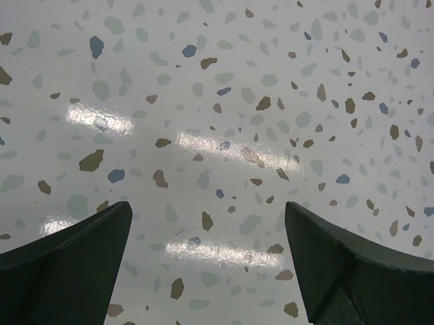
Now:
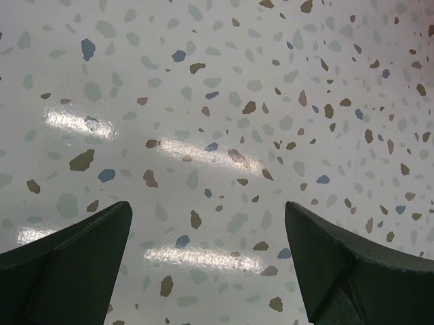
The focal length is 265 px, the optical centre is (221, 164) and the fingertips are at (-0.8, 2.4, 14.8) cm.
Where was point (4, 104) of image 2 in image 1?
[15, 105]
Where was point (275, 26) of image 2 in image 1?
[292, 15]
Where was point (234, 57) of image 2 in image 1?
[248, 50]
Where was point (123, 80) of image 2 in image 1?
[131, 78]
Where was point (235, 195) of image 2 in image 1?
[248, 195]
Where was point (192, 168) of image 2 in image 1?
[203, 167]
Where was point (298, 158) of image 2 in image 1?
[315, 156]
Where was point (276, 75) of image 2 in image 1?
[292, 68]
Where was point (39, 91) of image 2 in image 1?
[49, 91]
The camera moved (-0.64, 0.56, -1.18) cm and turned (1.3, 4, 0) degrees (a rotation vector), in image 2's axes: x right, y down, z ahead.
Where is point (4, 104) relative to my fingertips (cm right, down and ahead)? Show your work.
Match in image 1: (15, 105)
Lens distortion: small
Corrected for the turn = (15, 105) rotated by (-1.3, -4, 0) degrees = (-15, 108)
Parallax in x = -15 - 4 = -19 px
Pixels from centre = -15 - 221 = -236 px
Depth = (focal length · move right - pixels from centre · move ahead) / parallax = (265 · (-0.64) - (-236) · (-1.18)) / (-19) = (-169.6 - 278.48) / (-19) = -448.08 / (-19) = 23.6 cm
Right of the camera ≈ -19.6 cm
Down from the camera ≈ -5.4 cm
From the fingertips = (right, down, depth) - fingertips = (-19.6, -5.4, 23.6) - (-0.8, 2.4, 14.8) = (-18.8, -7.8, 8.8) cm
Between the fingers? no
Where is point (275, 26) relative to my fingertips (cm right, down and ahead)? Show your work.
Match in image 1: (292, 15)
Lens distortion: small
Corrected for the turn = (292, 15) rotated by (-1.3, -4, 0) degrees = (272, 25)
Parallax in x = 272 - 275 = -3 px, too small to triangulate
Depth by eye ≈ 32.0 cm
Right of the camera ≈ 6.6 cm
Down from the camera ≈ -16.9 cm
From the fingertips = (right, down, depth) - fingertips = (6.6, -16.9, 32.0) - (-0.8, 2.4, 14.8) = (7.4, -19.3, 17.2) cm
Between the fingers? no
